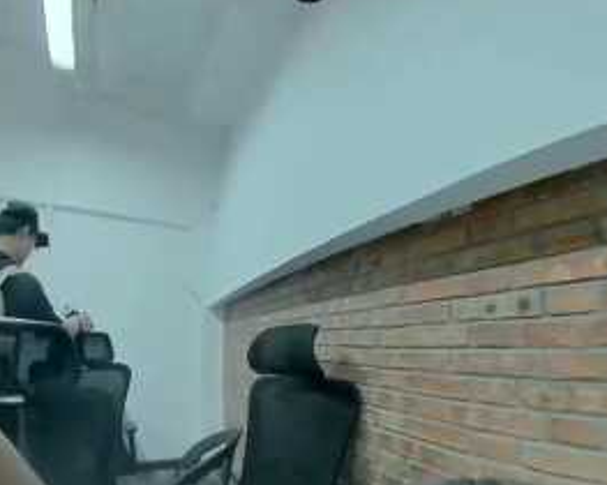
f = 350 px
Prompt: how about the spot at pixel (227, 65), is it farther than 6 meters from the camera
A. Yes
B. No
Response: B. No

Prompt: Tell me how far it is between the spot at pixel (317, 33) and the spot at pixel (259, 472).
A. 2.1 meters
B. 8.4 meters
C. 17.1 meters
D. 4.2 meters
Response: A. 2.1 meters

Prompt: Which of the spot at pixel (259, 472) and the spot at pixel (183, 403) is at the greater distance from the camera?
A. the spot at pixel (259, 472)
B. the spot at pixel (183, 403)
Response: B. the spot at pixel (183, 403)

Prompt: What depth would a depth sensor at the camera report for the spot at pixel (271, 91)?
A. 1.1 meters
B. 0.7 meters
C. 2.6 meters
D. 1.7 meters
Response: C. 2.6 meters

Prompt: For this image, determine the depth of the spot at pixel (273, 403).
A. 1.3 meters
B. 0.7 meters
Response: A. 1.3 meters

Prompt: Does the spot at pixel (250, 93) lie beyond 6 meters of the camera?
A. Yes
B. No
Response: B. No

